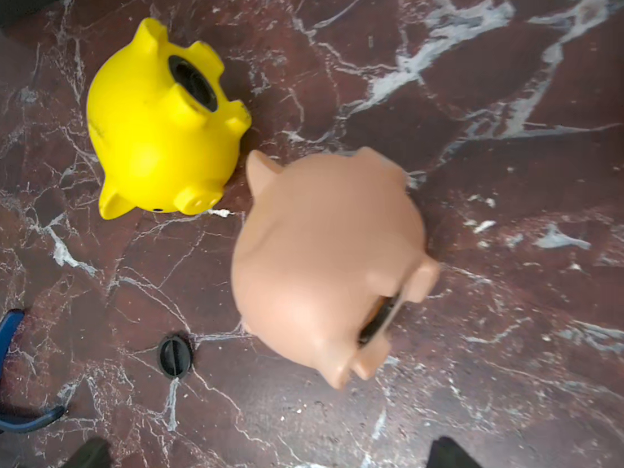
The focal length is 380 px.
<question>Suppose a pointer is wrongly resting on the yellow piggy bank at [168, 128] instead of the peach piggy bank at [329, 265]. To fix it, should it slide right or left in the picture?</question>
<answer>right</answer>
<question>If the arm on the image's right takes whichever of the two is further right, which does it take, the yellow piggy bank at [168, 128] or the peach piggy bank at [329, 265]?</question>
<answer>the peach piggy bank</answer>
